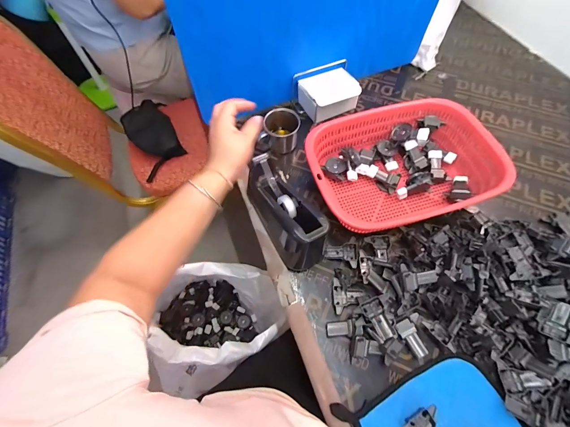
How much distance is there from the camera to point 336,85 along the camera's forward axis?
66.7 centimetres

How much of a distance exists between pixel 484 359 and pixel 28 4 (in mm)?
1880

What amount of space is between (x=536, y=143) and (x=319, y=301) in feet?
2.07

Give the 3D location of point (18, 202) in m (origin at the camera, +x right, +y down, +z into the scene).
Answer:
(-1.396, -0.055, 1.502)

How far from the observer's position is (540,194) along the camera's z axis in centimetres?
58.9

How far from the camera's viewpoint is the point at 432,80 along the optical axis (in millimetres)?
762

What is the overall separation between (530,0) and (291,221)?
2.988 feet

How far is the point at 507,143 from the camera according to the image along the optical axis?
66.1 centimetres

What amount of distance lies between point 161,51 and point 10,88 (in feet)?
1.66

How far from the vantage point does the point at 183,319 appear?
929 mm

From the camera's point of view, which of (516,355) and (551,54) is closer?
(516,355)

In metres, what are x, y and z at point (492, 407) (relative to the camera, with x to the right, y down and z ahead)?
(0.295, 0.278, 0.409)

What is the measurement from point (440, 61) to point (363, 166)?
1.566 feet

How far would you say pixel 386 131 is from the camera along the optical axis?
630 millimetres

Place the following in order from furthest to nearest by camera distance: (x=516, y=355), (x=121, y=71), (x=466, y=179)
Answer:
(x=121, y=71), (x=466, y=179), (x=516, y=355)

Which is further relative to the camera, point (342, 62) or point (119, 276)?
point (342, 62)

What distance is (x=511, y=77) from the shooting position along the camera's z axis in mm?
766

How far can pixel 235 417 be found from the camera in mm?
279

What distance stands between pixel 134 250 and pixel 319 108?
0.49m

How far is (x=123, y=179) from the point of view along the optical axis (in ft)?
4.64

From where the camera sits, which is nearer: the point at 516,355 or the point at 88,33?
the point at 516,355

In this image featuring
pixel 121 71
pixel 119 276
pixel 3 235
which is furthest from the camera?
pixel 3 235

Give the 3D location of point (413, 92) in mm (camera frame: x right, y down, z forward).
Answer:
(330, -310, 733)
